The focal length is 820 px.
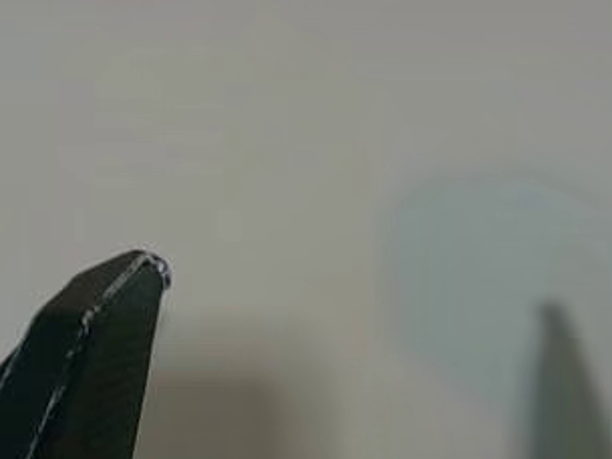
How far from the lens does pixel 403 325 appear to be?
160 millimetres

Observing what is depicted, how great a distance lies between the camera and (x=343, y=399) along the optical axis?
154mm

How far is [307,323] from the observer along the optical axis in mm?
162

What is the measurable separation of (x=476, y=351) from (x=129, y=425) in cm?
7.8

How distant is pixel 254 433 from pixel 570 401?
0.189 ft

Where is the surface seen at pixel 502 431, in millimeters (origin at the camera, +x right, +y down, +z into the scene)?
(35, 36, 148)

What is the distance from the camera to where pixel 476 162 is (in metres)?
0.175

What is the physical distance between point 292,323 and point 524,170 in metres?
0.059

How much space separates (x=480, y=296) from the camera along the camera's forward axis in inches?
6.31

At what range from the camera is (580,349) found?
15.3cm

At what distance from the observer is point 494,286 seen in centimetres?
16.1

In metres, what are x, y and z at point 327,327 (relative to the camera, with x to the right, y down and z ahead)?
(0.004, 0.019, 0.161)

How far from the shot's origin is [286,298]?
0.165m

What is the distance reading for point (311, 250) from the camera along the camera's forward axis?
169mm

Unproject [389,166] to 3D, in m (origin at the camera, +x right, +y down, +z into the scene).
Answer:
(0.018, -0.014, 0.178)
